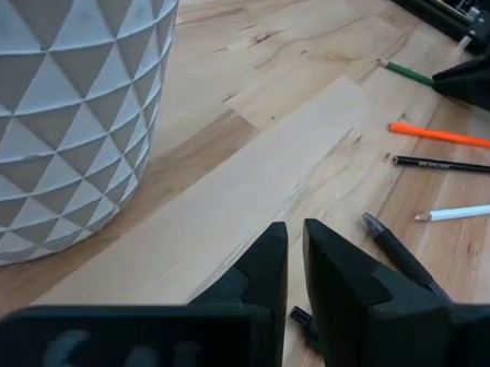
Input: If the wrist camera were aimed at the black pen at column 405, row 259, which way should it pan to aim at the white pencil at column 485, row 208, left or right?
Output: right
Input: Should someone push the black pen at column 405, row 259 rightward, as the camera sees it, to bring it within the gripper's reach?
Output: no
